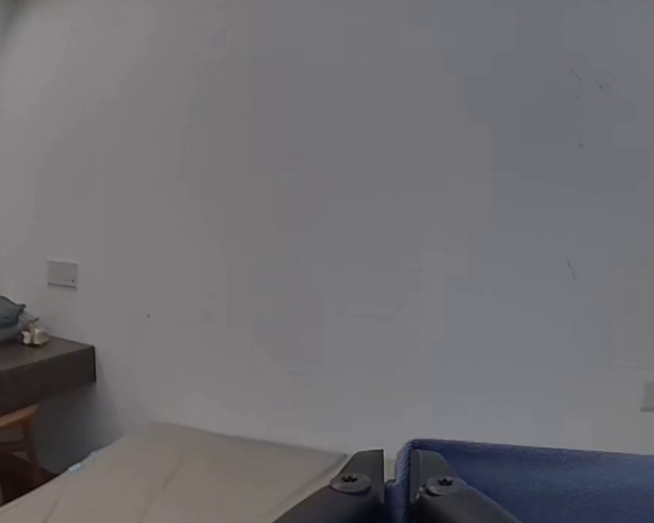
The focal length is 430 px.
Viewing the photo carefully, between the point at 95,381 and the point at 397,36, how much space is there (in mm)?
1612

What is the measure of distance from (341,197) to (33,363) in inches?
44.21

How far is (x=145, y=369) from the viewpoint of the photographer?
4.634 ft

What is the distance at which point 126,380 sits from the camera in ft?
4.69

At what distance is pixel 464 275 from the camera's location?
119.8cm

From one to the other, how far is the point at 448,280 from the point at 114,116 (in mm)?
1327

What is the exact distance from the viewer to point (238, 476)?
1.08 metres

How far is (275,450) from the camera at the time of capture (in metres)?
1.26

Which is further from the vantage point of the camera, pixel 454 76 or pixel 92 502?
pixel 454 76

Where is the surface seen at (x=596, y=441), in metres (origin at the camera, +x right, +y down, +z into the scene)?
(0.839, 0.582, 1.098)

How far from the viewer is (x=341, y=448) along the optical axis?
1268 mm

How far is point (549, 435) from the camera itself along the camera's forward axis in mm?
1134

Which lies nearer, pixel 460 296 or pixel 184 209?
pixel 460 296

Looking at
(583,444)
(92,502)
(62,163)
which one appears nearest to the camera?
(92,502)

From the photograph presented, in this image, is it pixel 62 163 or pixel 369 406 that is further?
pixel 62 163

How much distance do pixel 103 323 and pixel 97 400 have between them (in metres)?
0.30

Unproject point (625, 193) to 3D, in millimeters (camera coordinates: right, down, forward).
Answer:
(910, -218, 1094)

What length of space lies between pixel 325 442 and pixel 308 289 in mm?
489

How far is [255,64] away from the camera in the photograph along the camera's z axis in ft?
4.38

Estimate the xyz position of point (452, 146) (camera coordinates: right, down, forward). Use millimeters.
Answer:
(367, -346, 1208)

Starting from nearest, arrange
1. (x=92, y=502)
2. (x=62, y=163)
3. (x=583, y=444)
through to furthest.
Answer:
(x=92, y=502) → (x=583, y=444) → (x=62, y=163)

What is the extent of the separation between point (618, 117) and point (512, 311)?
72.3 centimetres

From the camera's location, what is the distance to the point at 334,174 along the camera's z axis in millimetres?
1278
